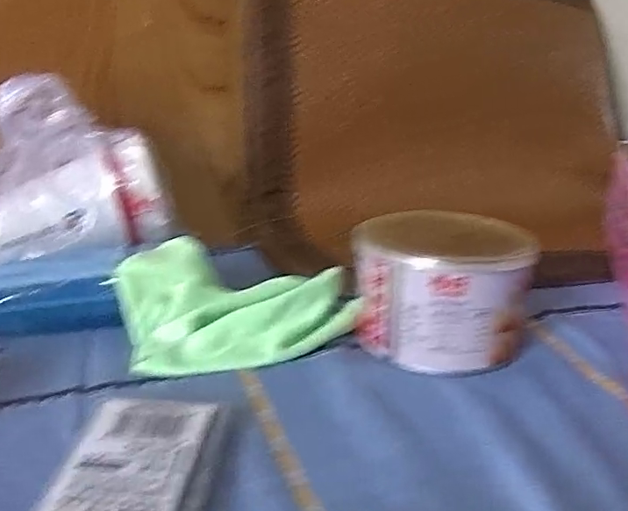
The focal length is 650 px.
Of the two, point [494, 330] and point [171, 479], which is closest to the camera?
Point [171, 479], by the look of it.
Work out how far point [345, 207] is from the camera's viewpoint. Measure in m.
Somewhere near 0.496 m.
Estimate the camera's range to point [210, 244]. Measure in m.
About 0.485 m.
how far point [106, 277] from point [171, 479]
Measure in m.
Approximately 0.155 m.
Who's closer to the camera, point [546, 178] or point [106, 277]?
Pretty sure it's point [106, 277].
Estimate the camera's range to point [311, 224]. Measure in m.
0.480 m or so.
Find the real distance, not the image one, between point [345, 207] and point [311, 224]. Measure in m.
Close to 0.033 m.
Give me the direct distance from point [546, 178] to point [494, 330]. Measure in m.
That's roughly 0.314 m.
